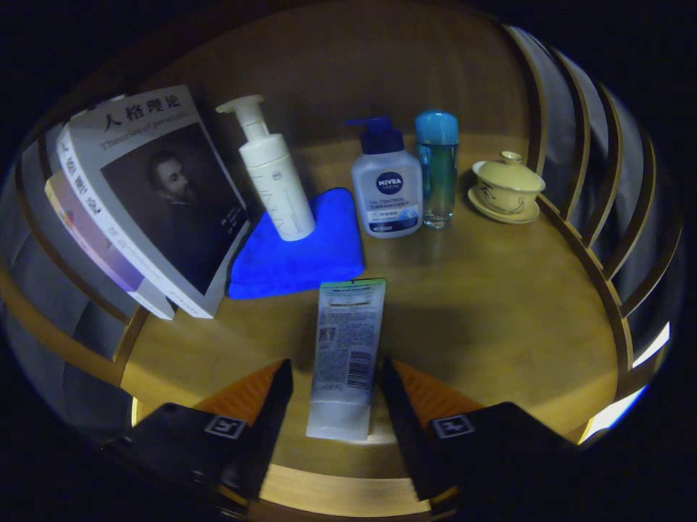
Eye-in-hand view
Q: What's the distance to pixel (408,343) from the camera position? I need it in centimetres. Roughly is fine.
A: 16 centimetres
Q: What's the distance to pixel (411,181) from the camera position? I need it in centimetres. Roughly is fine.
A: 20 centimetres
Q: What's the distance to pixel (264,347) from the camera position? I need it in centimetres. Roughly is fine.
A: 18 centimetres
Q: What's the distance to pixel (466,167) from the camera position? I need it in centimetres. Roughly is fine.
A: 28 centimetres
Q: What's the distance to pixel (459,165) from the camera position? I need it in centimetres. Roughly is fine.
A: 28 centimetres
